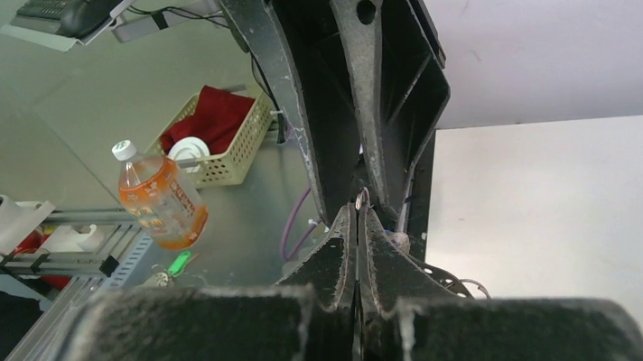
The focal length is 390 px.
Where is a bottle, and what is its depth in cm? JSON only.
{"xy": [160, 197], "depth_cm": 59.9}
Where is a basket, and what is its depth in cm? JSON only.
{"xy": [224, 167], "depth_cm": 74.5}
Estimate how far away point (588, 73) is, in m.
0.700
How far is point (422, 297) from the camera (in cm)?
7.1
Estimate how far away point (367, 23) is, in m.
0.150
